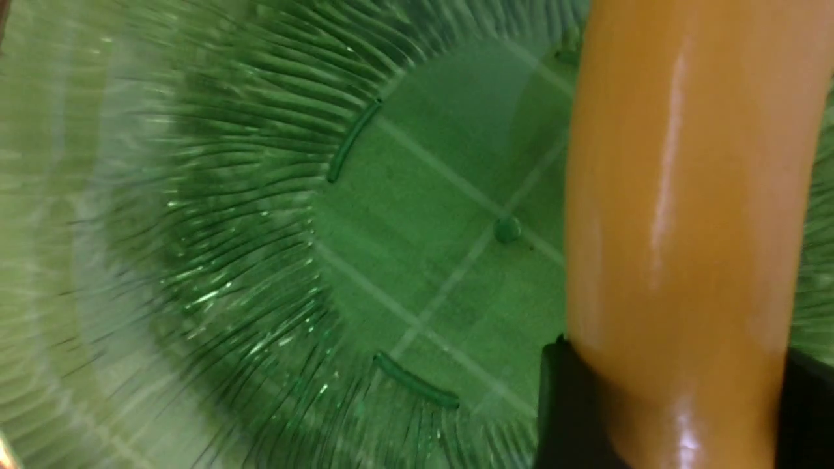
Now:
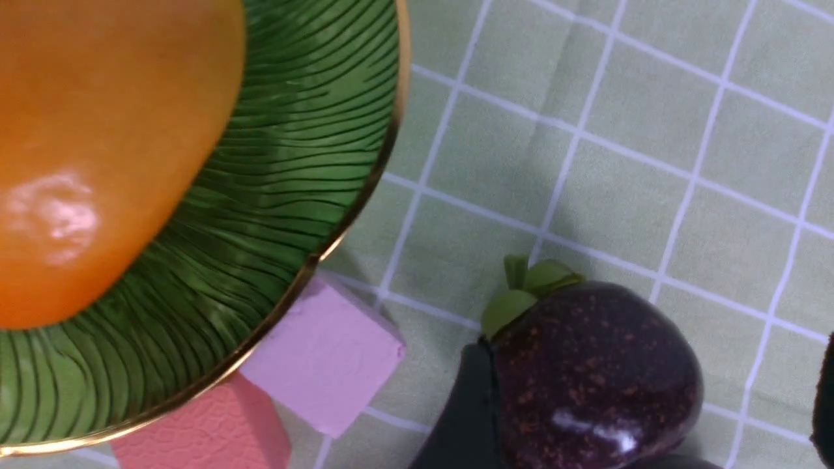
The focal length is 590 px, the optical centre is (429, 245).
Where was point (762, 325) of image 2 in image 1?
out of view
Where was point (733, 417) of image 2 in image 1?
out of view
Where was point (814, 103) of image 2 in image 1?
out of view
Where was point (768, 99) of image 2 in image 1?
out of view
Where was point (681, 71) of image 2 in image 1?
out of view
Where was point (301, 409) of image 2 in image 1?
out of view
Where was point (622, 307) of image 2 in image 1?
out of view
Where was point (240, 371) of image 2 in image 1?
out of view
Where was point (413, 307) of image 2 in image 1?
out of view
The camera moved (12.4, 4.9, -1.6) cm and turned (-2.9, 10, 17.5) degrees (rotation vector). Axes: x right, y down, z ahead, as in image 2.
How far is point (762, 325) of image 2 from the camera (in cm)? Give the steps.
In image 1: out of view, so can't triangulate
Depth by eye ~ 22.5 cm
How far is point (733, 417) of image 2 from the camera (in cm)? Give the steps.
In image 1: out of view, so can't triangulate
Depth by eye ~ 22.2 cm
